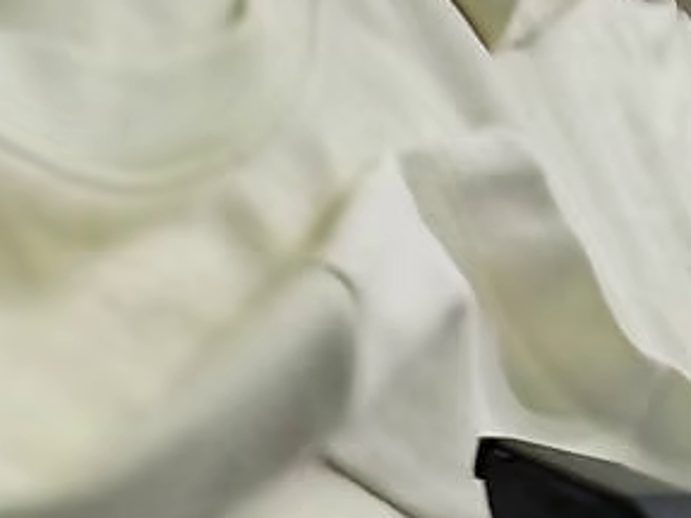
(1) Range to the spot at pixel [557, 209]? Report lengths in cm.
Solution: 17.1 cm
(2) Say the depth of the spot at pixel [58, 312]. Report lengths in cm.
Solution: 8.9 cm
(3) depth check: the spot at pixel [399, 276] vs the spot at pixel [104, 320], which is farther
Solution: the spot at pixel [399, 276]
(4) distance from camera to the spot at pixel [351, 142]? Report lengths in cm.
Solution: 15.0 cm
(5) Say whether the spot at pixel [574, 274] is located less than 30 cm from the camera that shot this. (yes/no)
Solution: yes
(6) Report the depth value at the spot at pixel [385, 423]. Report lengths in cm.
Solution: 12.0 cm
(7) Straight-line distance, the spot at pixel [574, 274] to the spot at pixel [399, 276]? Report lengths in cm.
Solution: 5.8 cm
